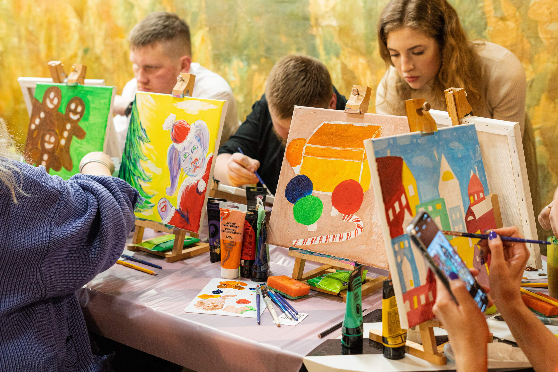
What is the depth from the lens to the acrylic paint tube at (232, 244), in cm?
168.7
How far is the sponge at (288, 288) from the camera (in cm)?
160.7
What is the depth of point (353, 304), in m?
1.328
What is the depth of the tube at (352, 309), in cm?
134.7
